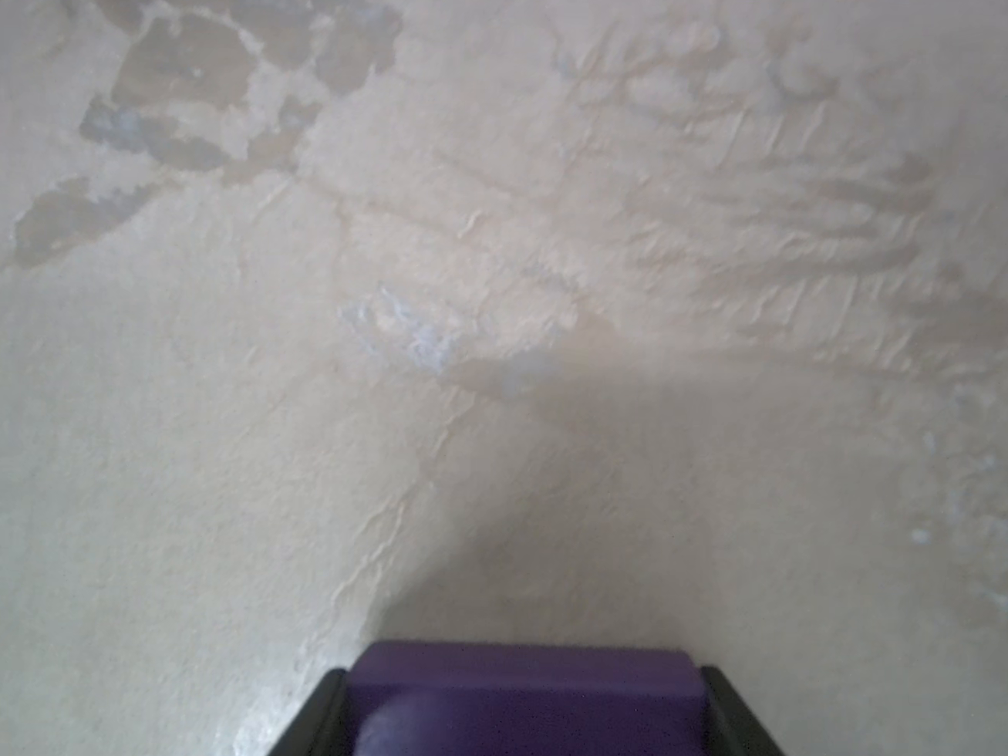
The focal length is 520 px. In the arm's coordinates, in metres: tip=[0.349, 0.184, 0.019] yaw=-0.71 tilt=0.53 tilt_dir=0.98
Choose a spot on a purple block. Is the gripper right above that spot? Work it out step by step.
Purple block: at (531, 754)
Spot straight below the gripper: (533, 708)
Error right in the image: about 0.001 m
Error up in the image: about -0.002 m
Image right, in the arm's axes = (cos(yaw), sin(yaw)) = (cos(-0.71), sin(-0.71)) = (0.758, -0.652)
Image up, in the arm's axes = (-sin(yaw), cos(yaw)) = (0.652, 0.758)
Move = error right * image right + error up * image up = 0.001 * (0.758, -0.652) + (-0.002) * (0.652, 0.758) = (-0.001, -0.002) m
Goal = tip + move = (0.349, 0.184) + (-0.001, -0.002) = (0.348, 0.182) m
Distance to move = sqrt((-0.001)^2 + (-0.002)^2) = 0.002 m
Lined up (within 0.02 m)? 0.002 < 0.02, so yes
